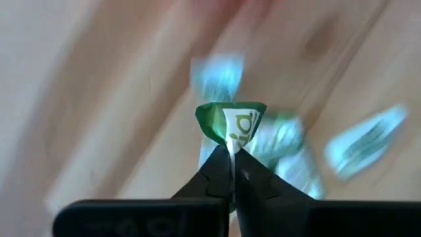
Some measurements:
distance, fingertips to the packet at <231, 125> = 2.2 cm
